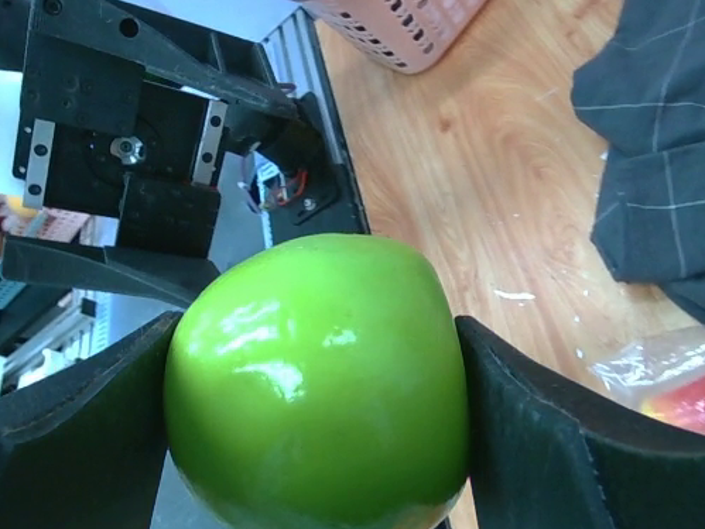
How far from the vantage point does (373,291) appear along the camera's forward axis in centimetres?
11.4

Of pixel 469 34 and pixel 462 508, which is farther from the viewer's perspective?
pixel 469 34

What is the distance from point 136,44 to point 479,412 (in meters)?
0.202

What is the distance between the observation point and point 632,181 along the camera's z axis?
1.278 ft

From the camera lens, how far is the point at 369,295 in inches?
4.44

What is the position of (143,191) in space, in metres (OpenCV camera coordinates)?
(-0.106, -0.037, 0.275)

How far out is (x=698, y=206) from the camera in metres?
0.366

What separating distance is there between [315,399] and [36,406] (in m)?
0.046

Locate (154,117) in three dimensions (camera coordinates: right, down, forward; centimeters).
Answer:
(-10.1, -7.5, 27.8)

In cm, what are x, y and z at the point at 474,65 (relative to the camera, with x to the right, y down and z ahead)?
(12.7, -20.9, 57.5)

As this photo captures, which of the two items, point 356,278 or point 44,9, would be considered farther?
point 44,9

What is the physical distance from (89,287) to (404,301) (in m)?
0.195

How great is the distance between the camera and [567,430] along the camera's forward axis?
0.252 feet

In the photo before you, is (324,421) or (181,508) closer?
(324,421)

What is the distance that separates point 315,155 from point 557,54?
0.286 meters

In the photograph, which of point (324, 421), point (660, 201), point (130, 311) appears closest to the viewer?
point (324, 421)

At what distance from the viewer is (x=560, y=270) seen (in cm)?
43.3

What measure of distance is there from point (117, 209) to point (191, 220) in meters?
0.038

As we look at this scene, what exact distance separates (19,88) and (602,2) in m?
0.488

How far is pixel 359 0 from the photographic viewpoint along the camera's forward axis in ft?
1.709

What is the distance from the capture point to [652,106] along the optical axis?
384 millimetres

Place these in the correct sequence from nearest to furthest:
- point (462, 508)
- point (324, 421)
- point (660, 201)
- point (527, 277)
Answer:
point (324, 421) < point (660, 201) < point (462, 508) < point (527, 277)

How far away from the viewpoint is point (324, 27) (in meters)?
0.790
